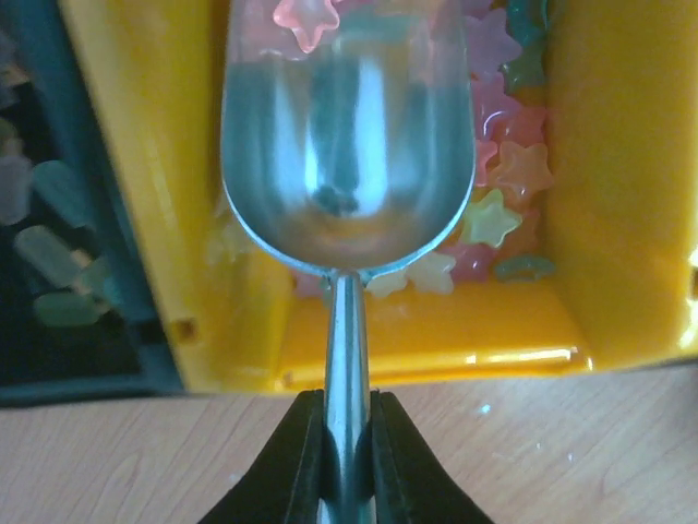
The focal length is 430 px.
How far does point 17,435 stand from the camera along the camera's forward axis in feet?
0.752

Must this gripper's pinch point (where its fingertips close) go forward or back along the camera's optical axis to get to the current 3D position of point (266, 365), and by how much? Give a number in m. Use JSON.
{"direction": "forward", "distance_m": 0.038}

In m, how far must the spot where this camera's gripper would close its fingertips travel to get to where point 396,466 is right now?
0.035

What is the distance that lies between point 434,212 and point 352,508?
0.068m

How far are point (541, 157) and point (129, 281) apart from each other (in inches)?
5.05

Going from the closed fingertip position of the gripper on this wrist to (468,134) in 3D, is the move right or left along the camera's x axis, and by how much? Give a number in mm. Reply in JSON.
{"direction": "right", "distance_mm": 31}

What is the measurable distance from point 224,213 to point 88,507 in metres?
0.235

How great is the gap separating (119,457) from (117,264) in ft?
0.604

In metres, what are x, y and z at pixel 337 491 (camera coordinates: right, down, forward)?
(-0.001, 0.038, 0.072)

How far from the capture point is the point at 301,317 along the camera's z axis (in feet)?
0.529

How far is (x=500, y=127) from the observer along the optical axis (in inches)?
5.49

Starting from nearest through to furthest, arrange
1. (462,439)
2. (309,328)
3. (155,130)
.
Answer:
(155,130), (309,328), (462,439)

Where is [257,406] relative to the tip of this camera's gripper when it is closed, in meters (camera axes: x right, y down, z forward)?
(-0.043, 0.034, 0.111)

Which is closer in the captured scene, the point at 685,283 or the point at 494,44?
the point at 685,283

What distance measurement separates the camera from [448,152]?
0.360ft

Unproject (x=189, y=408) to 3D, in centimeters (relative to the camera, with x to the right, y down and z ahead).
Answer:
(-7.7, 7.2, 21.0)

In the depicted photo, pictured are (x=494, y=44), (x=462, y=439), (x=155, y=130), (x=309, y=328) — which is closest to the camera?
(x=155, y=130)

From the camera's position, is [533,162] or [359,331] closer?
[359,331]

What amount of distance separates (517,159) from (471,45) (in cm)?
3.9

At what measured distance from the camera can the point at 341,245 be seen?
0.349 feet

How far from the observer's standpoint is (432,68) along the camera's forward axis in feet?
0.369

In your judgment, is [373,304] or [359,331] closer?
[359,331]

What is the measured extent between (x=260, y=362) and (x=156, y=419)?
0.122m

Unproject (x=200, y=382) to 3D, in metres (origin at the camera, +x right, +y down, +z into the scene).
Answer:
(-0.036, 0.029, 0.104)

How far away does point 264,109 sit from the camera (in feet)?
0.369

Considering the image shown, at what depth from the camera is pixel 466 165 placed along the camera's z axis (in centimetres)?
10.7

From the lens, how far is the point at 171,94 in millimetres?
91
